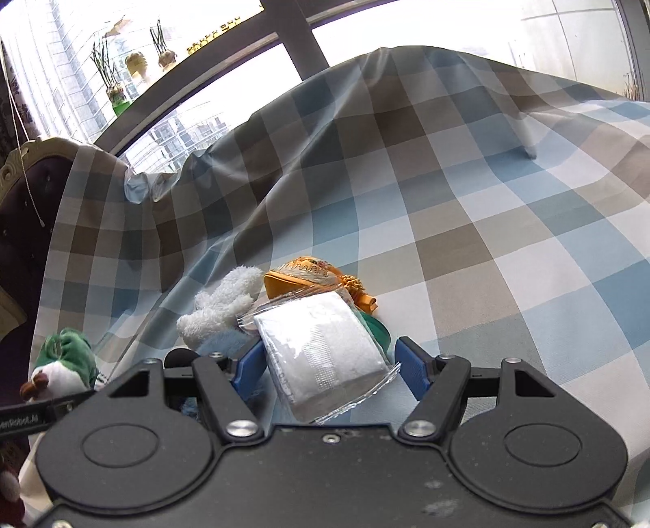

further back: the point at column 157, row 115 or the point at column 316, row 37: The point at column 157, row 115.
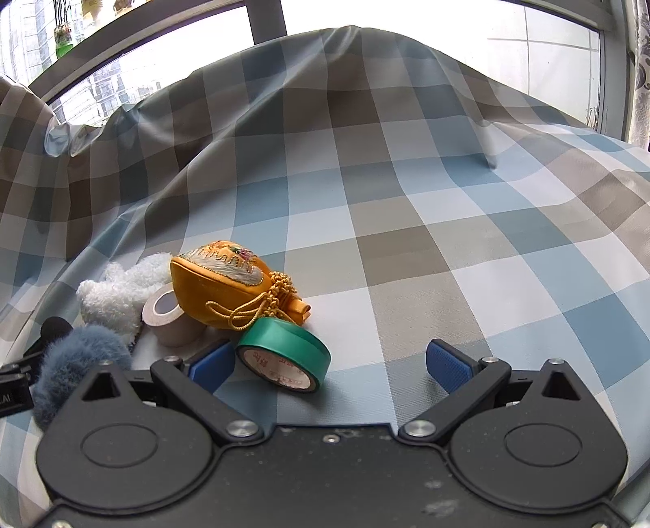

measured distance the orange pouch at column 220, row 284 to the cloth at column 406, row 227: 0.17 m.
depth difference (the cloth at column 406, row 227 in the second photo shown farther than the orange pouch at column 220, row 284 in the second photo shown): 0.11 m.
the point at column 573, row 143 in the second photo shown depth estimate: 0.28 m.
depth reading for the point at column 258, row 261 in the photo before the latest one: 0.41 m.
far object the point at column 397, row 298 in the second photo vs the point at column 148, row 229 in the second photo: The point at column 148, row 229 in the second photo.
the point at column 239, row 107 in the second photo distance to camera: 0.37 m.
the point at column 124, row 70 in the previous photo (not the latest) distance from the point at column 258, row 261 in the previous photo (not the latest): 0.77 m.
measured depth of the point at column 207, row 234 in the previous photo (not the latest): 0.53 m.
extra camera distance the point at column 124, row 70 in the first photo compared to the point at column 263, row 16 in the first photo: 0.08 m.
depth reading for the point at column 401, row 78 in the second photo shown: 0.36 m.
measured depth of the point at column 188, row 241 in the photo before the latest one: 0.53 m.
